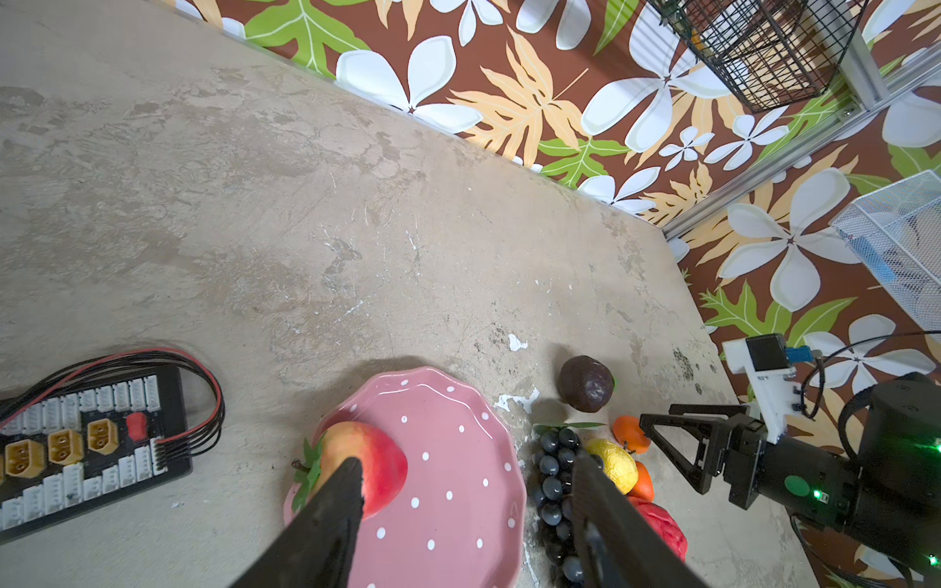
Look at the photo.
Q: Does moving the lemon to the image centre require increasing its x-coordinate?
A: No.
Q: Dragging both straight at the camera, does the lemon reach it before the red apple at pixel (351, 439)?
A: No.
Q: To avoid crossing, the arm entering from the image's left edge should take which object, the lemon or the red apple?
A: The red apple.
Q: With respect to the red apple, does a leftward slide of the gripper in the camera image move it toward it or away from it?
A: Toward it.
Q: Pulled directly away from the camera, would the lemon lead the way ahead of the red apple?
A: Yes.
